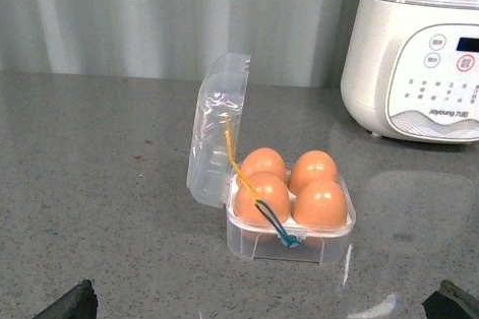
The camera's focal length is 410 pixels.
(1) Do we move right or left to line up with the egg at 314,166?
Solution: right
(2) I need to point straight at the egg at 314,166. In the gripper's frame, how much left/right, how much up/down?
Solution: 64 millimetres right, 64 millimetres down
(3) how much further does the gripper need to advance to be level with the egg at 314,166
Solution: about 226 millimetres
